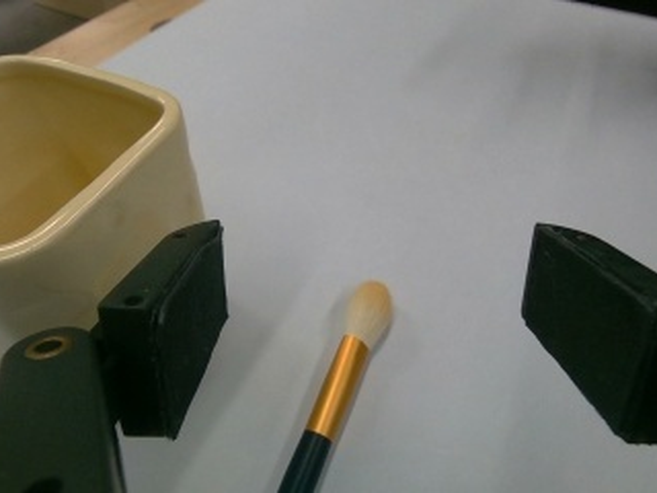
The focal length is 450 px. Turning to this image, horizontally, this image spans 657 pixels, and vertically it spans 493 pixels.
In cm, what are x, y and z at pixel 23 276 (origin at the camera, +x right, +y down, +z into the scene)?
(-7.4, 0.7, 10.7)

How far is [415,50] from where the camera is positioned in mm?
412

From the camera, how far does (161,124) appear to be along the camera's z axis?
5.43 inches

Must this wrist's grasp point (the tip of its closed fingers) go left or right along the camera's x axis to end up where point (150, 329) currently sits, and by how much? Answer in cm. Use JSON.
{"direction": "left", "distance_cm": 3.8}

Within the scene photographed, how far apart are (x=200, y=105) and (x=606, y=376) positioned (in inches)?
12.82

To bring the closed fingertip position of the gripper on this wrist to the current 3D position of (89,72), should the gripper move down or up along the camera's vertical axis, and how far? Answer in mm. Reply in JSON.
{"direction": "up", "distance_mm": 68}

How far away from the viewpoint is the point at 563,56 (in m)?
0.42

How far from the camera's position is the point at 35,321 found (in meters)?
0.12

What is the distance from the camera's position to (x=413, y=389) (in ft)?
0.67

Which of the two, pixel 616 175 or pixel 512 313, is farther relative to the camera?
pixel 616 175

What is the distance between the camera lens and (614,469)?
185 mm

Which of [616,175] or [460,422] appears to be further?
[616,175]

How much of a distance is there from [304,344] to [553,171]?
21.9cm

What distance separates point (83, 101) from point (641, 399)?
0.614ft

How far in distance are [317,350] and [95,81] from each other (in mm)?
144

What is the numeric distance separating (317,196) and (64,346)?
0.724 ft

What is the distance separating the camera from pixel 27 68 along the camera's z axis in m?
0.16

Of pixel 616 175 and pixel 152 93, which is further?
pixel 616 175

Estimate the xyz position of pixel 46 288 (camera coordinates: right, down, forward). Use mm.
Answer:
(-72, 11, 112)

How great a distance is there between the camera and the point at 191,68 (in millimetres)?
373

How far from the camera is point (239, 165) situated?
297 millimetres

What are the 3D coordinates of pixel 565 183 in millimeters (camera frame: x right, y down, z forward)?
(163, -43, 303)

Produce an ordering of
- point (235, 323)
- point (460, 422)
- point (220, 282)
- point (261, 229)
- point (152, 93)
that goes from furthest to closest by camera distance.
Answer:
point (261, 229) > point (235, 323) > point (460, 422) > point (152, 93) > point (220, 282)

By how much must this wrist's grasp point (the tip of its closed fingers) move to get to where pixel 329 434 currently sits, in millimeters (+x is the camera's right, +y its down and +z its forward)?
(-10, 71, 70)

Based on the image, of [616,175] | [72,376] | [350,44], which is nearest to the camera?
[72,376]

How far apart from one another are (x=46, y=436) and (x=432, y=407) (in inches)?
6.84

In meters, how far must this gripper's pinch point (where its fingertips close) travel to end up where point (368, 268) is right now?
0.14
